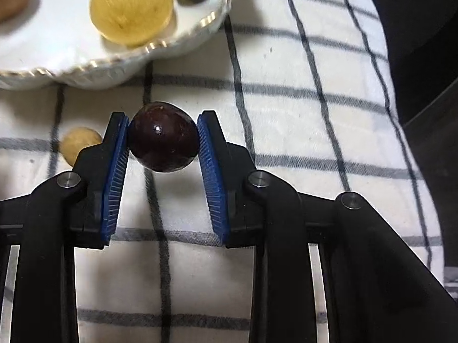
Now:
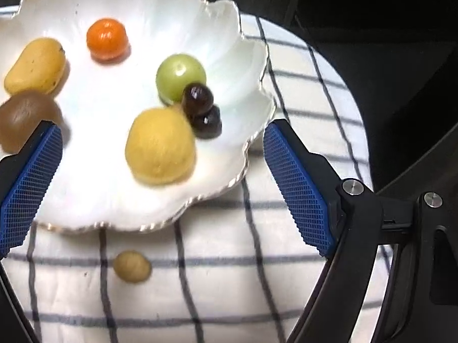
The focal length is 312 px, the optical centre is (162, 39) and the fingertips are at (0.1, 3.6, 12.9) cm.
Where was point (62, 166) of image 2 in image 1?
[25, 34]
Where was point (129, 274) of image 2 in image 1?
[77, 153]
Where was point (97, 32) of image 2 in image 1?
out of view
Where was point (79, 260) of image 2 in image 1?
[26, 141]
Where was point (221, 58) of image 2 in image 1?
out of view
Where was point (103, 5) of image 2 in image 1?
out of view
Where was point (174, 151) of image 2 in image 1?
out of view
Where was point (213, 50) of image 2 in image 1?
out of view
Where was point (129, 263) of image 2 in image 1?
[78, 139]
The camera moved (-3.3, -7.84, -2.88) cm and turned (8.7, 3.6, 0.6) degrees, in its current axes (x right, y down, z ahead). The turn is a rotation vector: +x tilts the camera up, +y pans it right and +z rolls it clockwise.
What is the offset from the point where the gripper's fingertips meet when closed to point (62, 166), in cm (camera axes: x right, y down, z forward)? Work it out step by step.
Same point in image 1: (25, 34)
Lens distortion: too large to triangulate
Estimated depth: about 24.9 cm
Right of the camera: about -8.8 cm
Down from the camera: about 11.2 cm
From the fingertips = (right, down, depth) - fingertips = (-8.8, 11.2, 24.9) - (0.1, 3.6, 12.9) = (-8.9, 7.6, 12.0) cm
Between the fingers? no
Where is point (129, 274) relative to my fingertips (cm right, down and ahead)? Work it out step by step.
Same point in image 1: (77, 153)
Lens distortion: large, but it has little effect on this depth
Corrected for the turn = (77, 153) rotated by (-8.7, -3.6, -0.6) degrees = (50, 214)
Shift in x = 50 - 129 = -79 px
Pixels from centre = 50 - 162 = -112 px
Depth = (focal length * move right - pixels from centre * move ahead) / shift = (312 * (-3.3) - (-112) * (-2.88)) / (-79) = (-1029.6 - 322.56) / (-79) = -1352.16 / (-79) = 17.1 cm
Right of the camera: about -2.3 cm
Down from the camera: about 16.3 cm
From the fingertips = (right, down, depth) - fingertips = (-2.3, 16.3, 17.1) - (0.1, 3.6, 12.9) = (-2.4, 12.7, 4.2) cm
Between the fingers? no
